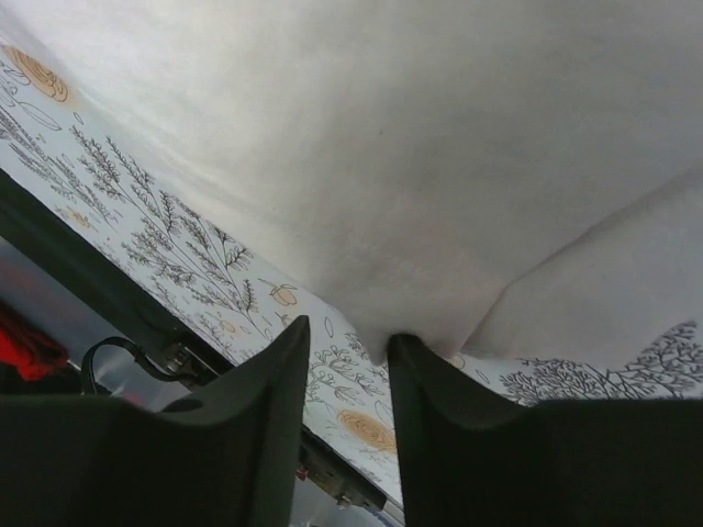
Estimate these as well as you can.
**For alignment with the cloth at x=411, y=153, would you move the gripper left or right?**
right

